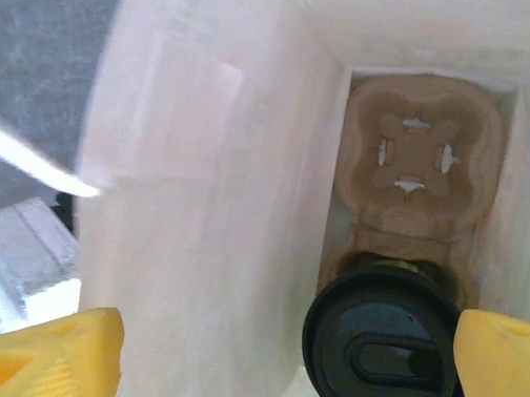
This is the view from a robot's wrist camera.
Query: Is the takeout coffee at column 385, row 357 farther from the camera than the brown cardboard carrier at column 422, row 151? Answer farther if so, closer if not.
Result: closer
Query: Image-space vertical direction needed to move the brown cardboard carrier at column 422, row 151 onto the takeout coffee at column 385, row 357: up or down?
Result: down
Query: Keeping the gripper fixed, does the takeout coffee at column 385, row 357 need to slide rightward to come in line with it? Return a boolean.
Result: false
Query: Which side should the gripper move toward to increase its distance from the brown cardboard carrier at column 422, row 151?
Result: left
